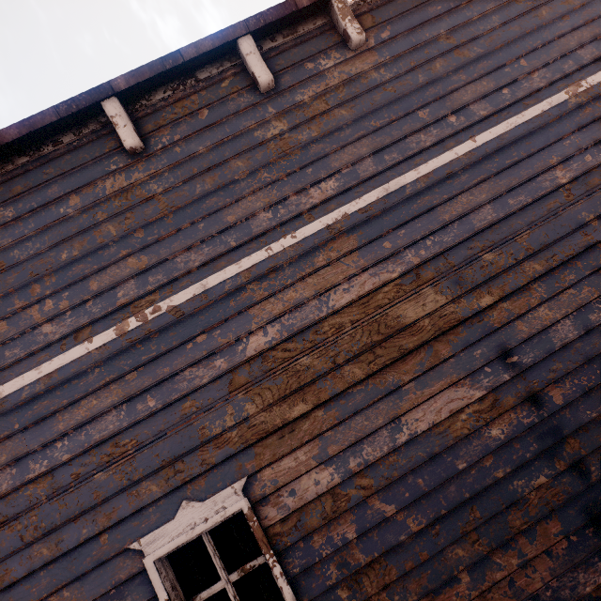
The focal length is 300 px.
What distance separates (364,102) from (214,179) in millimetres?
1757

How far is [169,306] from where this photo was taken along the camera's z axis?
2777mm

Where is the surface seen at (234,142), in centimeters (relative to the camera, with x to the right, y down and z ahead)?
(-67, -161, 305)

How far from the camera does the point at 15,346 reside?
107 inches

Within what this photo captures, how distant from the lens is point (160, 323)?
2758mm

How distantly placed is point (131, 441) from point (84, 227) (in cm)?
204

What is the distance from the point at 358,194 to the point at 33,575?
431 cm

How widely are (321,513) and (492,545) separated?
56.7 inches

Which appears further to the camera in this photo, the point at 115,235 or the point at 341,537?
the point at 115,235

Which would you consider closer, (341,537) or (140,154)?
(341,537)

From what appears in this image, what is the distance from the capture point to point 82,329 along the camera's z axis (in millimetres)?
2756

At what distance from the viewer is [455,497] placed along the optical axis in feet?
8.38

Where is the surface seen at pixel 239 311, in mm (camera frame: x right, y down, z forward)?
(-560, 100, 2777)

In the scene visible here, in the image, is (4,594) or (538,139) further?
(538,139)

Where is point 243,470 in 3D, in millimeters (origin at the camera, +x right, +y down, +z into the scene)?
(-487, 1452, 2574)

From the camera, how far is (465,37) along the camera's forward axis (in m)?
3.26

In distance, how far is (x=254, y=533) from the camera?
2465mm

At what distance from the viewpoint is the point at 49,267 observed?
283 centimetres

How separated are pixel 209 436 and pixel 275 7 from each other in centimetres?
416

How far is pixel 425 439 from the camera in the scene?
263 cm

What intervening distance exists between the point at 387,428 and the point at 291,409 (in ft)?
2.82
